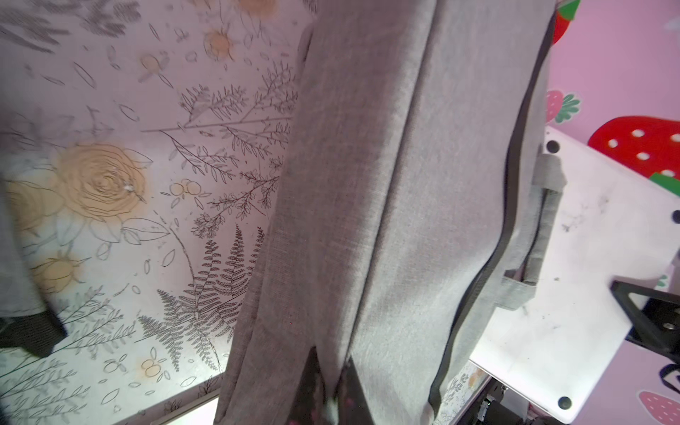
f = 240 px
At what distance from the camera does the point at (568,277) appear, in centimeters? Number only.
30.9
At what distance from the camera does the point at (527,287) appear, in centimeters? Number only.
28.9
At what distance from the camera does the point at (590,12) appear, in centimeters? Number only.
47.7
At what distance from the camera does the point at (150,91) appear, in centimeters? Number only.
15.3
